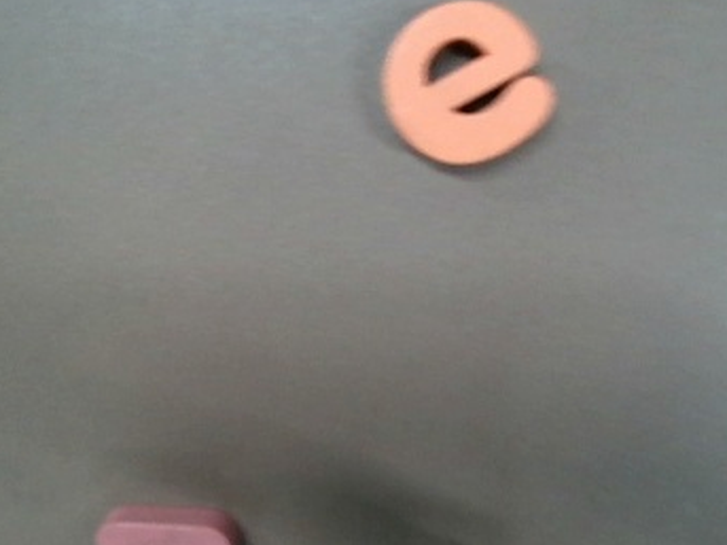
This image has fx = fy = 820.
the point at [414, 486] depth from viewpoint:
0.15 m
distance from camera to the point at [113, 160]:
0.14 m
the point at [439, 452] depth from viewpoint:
0.15 m
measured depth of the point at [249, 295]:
0.15 m
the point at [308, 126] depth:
0.14 m
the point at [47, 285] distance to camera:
0.15 m
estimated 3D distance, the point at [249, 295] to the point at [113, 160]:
0.03 m
